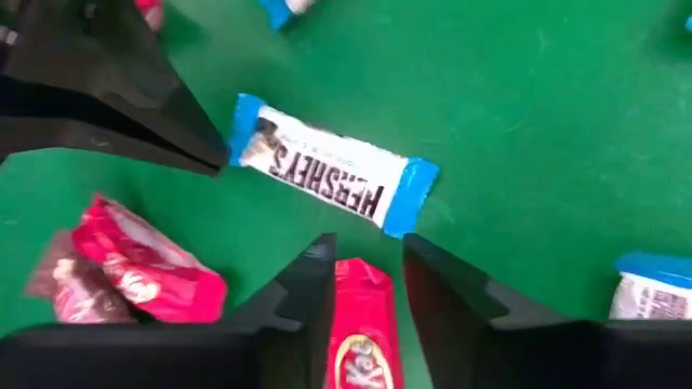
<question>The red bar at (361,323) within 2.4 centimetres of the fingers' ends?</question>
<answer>Nope</answer>
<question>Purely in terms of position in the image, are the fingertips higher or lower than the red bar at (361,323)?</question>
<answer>Higher</answer>
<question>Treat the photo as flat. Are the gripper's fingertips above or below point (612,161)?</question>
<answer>Below</answer>
